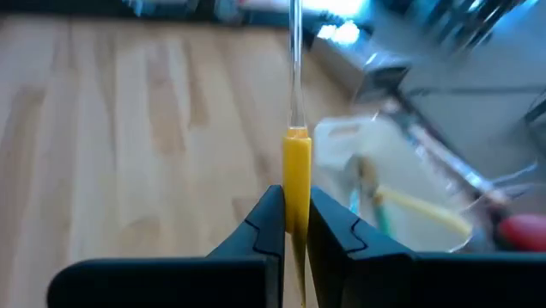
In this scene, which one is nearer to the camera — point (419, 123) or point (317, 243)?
point (317, 243)

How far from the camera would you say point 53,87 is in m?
0.399

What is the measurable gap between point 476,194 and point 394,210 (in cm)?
21.1

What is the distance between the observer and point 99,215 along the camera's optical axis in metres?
0.310

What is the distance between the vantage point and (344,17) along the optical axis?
2.321ft

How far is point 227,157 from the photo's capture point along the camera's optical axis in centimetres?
40.1

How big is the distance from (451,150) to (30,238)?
0.632 metres

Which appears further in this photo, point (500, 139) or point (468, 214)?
point (500, 139)

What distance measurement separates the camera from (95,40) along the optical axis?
18.86 inches

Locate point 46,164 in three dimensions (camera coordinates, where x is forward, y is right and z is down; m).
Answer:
(0.330, -0.271, 0.013)

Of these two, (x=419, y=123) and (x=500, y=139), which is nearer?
(x=419, y=123)

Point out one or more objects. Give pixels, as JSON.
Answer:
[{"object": "clear handle", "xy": [295, 69]}]

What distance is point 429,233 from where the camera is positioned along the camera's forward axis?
1.155ft

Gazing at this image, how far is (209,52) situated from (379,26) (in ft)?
9.581

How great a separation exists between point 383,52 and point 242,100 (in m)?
0.304

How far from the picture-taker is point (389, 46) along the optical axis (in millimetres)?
2680

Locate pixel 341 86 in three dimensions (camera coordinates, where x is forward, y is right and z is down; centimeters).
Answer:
(56.6, 13.8, -13.7)

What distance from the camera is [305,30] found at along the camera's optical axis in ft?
2.074
